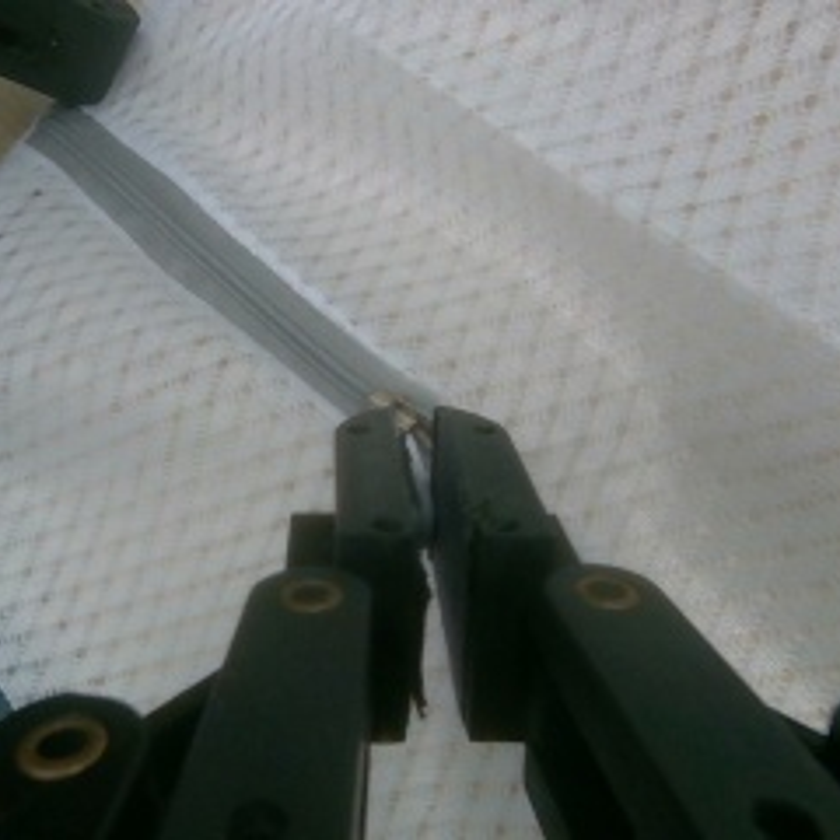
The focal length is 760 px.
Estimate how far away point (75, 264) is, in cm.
17.3
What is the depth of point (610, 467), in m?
0.137
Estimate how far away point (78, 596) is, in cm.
16.2
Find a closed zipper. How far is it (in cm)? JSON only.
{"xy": [218, 264], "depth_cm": 16.7}
